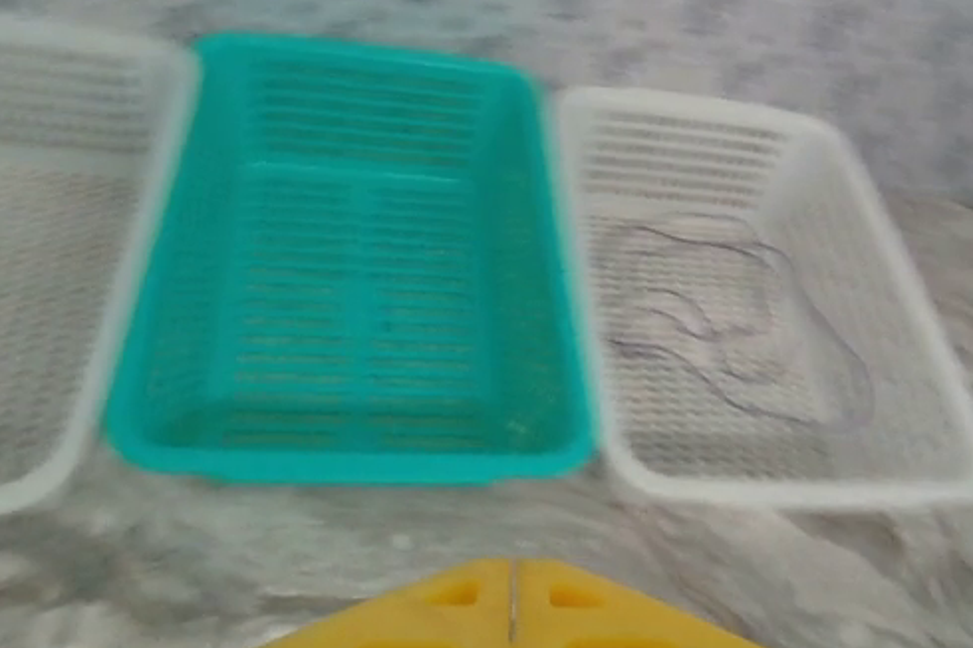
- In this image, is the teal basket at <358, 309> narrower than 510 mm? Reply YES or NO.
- YES
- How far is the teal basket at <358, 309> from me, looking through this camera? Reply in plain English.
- The z-distance from the camera to the teal basket at <358, 309> is 579 mm.
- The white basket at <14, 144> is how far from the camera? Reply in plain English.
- The white basket at <14, 144> has a depth from the camera of 584 mm.
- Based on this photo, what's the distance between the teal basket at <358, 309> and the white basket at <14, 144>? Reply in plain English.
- The Euclidean distance from the teal basket at <358, 309> to the white basket at <14, 144> measures 291 mm.
